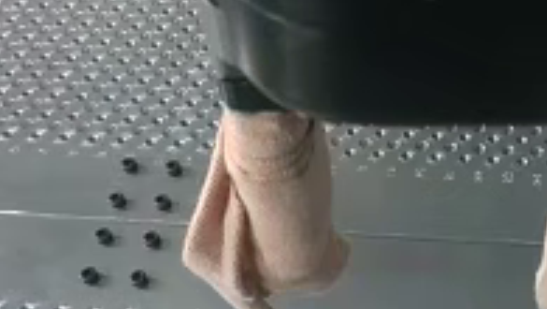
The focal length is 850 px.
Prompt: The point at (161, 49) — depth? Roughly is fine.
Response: roughly 69 cm

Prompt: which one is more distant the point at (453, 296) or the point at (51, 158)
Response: the point at (51, 158)

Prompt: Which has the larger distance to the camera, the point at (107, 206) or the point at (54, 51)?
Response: the point at (54, 51)

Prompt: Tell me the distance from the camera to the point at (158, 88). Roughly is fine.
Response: roughly 66 cm

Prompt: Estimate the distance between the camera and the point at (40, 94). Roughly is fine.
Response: roughly 67 cm

